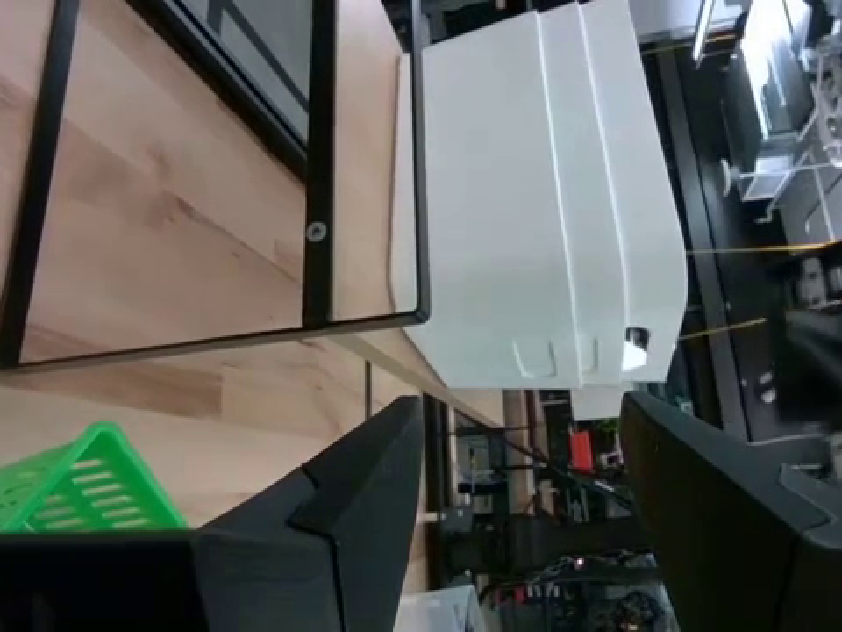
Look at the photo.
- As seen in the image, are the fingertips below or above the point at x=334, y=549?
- The fingertips appear above the point at x=334, y=549 in the image.
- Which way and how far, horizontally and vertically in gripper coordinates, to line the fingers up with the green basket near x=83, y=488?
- Move the gripper 16.3 centimeters to the left and 8.3 centimeters down.
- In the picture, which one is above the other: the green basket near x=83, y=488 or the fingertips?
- The fingertips appear above the green basket near x=83, y=488 in the picture.
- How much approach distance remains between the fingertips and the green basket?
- 8.9 centimeters in the pointing direction.
